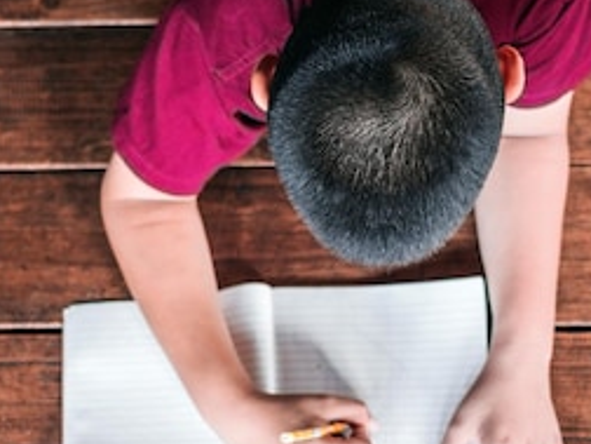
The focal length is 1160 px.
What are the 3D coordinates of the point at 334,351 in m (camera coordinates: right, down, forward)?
(0.03, 0.10, 0.88)

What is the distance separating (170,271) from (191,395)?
0.30ft

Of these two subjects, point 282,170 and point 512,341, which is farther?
point 512,341

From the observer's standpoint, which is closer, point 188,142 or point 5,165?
point 188,142

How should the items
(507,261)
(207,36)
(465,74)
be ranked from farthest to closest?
(507,261) → (207,36) → (465,74)

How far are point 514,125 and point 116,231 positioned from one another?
0.30 metres

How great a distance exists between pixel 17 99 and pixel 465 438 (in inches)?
18.0

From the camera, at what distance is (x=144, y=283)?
84cm

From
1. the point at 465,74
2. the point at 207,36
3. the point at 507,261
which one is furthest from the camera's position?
the point at 507,261

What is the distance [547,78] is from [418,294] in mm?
203

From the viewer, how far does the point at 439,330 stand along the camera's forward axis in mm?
875

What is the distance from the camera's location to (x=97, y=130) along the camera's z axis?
0.96m

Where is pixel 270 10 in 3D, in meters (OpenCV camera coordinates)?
(-0.01, -0.13, 0.70)

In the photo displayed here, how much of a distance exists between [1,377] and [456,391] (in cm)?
35

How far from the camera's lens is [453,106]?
1.80 feet

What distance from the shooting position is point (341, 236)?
1.90 feet

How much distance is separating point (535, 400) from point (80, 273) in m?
0.37

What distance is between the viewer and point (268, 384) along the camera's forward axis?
34.4 inches

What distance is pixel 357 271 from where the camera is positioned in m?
0.91

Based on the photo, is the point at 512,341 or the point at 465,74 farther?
the point at 512,341

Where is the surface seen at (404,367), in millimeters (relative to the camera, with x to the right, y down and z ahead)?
(82, 110, 870)

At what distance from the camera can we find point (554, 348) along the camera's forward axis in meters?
0.89

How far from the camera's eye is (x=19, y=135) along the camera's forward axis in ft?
3.14
